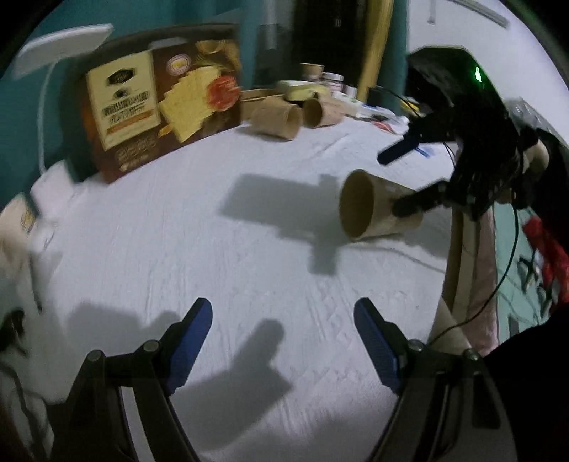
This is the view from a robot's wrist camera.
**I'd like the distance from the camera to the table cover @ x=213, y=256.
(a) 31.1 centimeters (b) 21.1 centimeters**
b

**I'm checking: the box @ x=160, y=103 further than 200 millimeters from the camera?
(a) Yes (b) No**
a

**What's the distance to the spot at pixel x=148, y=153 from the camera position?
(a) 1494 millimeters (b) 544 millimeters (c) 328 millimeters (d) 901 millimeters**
c

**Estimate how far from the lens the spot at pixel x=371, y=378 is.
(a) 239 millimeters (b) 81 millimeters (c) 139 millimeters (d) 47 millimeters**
c

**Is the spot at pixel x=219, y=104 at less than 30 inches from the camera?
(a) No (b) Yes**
b

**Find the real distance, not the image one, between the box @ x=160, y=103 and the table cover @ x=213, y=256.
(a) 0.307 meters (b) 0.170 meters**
a

